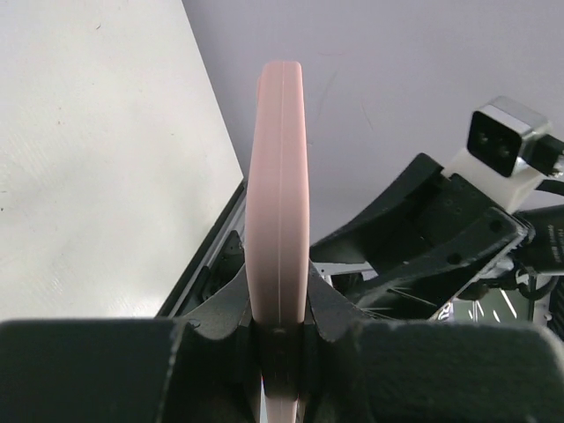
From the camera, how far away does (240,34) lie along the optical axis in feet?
2.336

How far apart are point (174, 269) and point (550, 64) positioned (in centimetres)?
76.8

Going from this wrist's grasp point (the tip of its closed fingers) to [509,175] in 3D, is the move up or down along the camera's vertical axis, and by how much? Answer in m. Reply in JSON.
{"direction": "up", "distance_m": 0.046}

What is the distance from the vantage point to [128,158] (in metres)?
0.447

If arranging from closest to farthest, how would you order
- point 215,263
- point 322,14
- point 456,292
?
point 456,292
point 215,263
point 322,14

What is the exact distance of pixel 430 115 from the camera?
2.392ft

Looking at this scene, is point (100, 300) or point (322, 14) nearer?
point (100, 300)

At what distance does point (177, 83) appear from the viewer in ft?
1.958

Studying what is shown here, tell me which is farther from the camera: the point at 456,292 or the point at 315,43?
the point at 315,43

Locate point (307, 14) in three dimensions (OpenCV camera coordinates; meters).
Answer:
(0.046, -0.399, 0.675)

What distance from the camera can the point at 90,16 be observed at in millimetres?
417

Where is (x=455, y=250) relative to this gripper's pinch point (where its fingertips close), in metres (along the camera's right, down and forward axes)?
(0.114, 0.005, 0.076)

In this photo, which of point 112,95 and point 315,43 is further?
point 315,43

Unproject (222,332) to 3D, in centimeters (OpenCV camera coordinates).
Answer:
(-1.2, 2.2, 6.5)

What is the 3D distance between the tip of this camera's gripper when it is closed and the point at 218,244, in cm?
51.8

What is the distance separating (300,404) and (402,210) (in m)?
0.198

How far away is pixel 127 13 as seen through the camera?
487mm

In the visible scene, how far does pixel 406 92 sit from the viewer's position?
2.347 feet

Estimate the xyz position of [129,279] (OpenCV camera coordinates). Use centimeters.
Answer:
(-18.8, 7.6, 41.9)

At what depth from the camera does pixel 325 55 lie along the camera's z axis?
70.8cm

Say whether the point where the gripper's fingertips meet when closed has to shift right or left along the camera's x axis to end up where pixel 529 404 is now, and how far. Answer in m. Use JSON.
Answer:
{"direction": "right", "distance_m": 0.023}

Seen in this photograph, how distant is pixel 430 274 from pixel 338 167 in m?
0.630

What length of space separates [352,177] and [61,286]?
0.656 metres

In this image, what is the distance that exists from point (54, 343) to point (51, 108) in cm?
39.9

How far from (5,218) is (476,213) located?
0.375m

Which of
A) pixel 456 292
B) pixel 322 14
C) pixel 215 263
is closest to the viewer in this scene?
pixel 456 292

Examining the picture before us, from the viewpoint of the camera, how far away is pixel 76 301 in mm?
342
